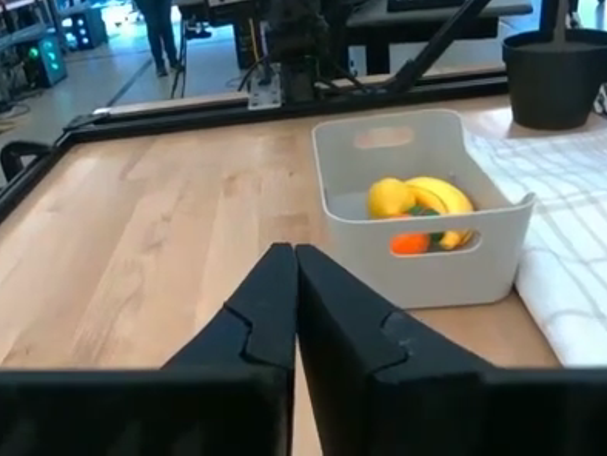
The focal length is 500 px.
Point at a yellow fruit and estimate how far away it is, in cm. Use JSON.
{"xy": [390, 196], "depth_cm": 43.7}
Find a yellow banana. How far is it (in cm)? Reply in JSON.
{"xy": [441, 196], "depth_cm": 42.9}
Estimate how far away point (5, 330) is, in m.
0.406
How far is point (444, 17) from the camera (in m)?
1.002
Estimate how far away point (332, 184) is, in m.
0.515
